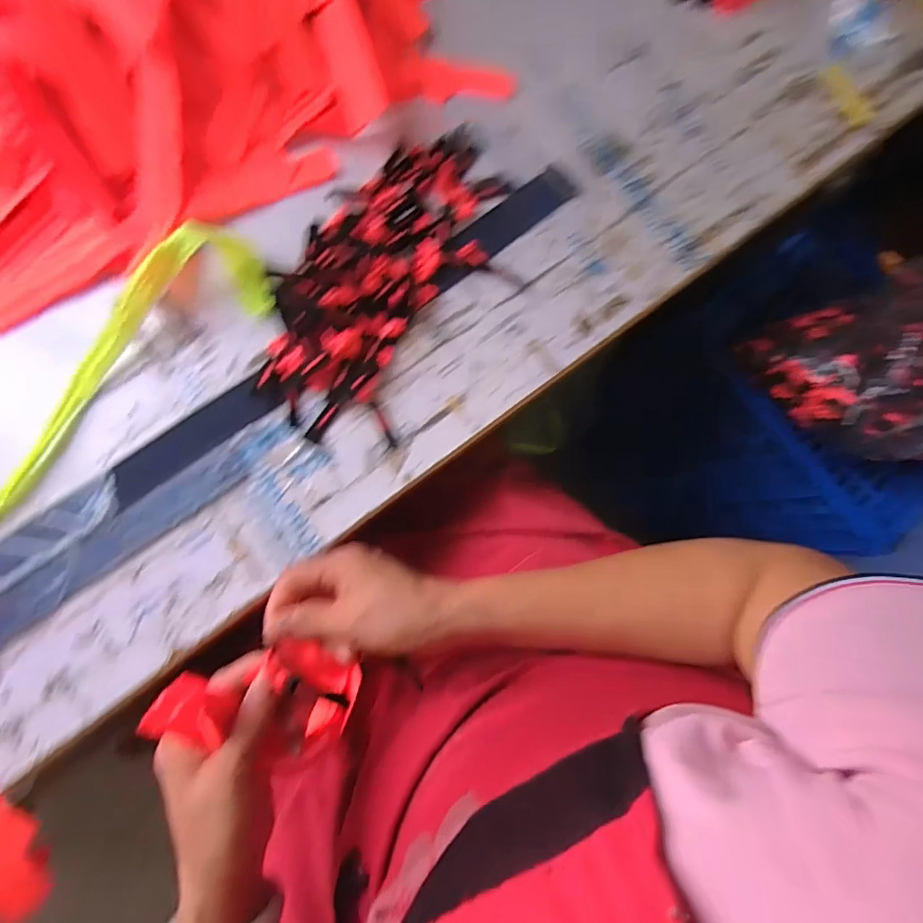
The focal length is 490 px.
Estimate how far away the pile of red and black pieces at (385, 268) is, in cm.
43.5
